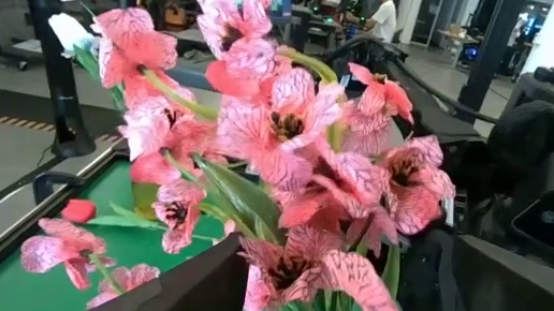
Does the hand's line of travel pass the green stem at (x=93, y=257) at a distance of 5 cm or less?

No

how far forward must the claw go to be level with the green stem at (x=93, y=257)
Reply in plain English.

3.3 cm.

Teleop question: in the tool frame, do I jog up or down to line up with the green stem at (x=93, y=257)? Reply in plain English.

Move the gripper down.

